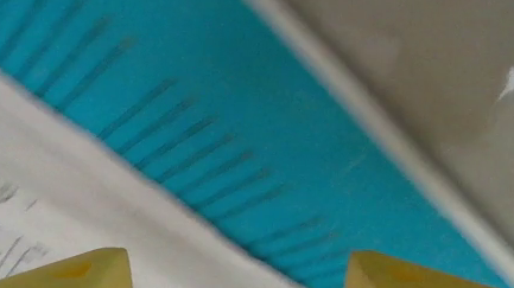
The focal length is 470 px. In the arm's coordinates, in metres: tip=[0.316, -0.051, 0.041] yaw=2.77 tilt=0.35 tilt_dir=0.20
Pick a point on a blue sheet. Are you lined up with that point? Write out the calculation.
Blue sheet: at (151, 57)
Spot straight below the gripper: (268, 183)
Gap right in the image ~ -0.027 m
Gap up in the image ~ 0.031 m
Image right, in the arm's axes = (cos(yaw), sin(yaw)) = (cos(2.77), sin(2.77)) = (-0.932, 0.363)
Image up, in the arm's axes = (-sin(yaw), cos(yaw)) = (-0.363, -0.932)
Move = gap right * image right + gap up * image up = -0.027 * (-0.932, 0.363) + 0.031 * (-0.363, -0.932) = (0.014, -0.039) m
Goal = tip + move = (0.316, -0.051) + (0.014, -0.039) = (0.330, -0.090) m
Distance to move = sqrt(0.014**2 + (-0.039)**2) = 0.041 m
Lined up (within 0.02 m)? 0.041 >= 0.02, so no
